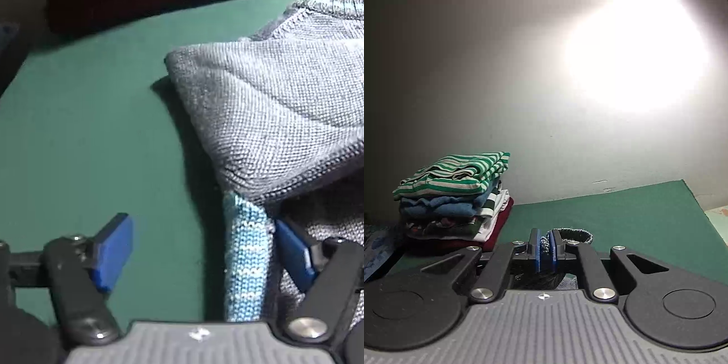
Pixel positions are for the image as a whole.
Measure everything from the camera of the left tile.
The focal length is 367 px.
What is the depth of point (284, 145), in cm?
15.6
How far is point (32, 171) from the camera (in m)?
0.239
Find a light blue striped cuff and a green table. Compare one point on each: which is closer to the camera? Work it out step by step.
Light blue striped cuff: pixel (248, 263), depth: about 13.2 cm
Green table: pixel (75, 126), depth: about 26.3 cm
Compare the depths: 13.2 < 26.3
Closer: light blue striped cuff
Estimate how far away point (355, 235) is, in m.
0.152
